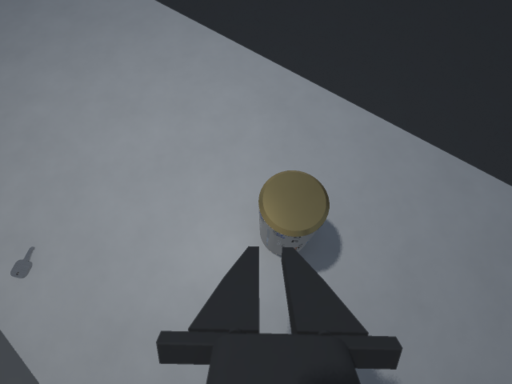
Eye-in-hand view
### Verify: TCP axis passes within 0.01 m of the can.
no

### How far is it from the fingertips to the key in meters? Reply in plain English.
About 0.362 m from the key.

### fingers to pixel 287,83 how far
Give it in meters. Reply in plain English.
Distance is 0.370 m.

### How far are the gripper fingertips from pixel 176,295 in meters? Reply in plain English.
Close to 0.203 m.

### What lateral offset separates pixel 57,196 from the gripper's fingertips in meters? Reply in plain English.
0.311 m to the left, roughly.

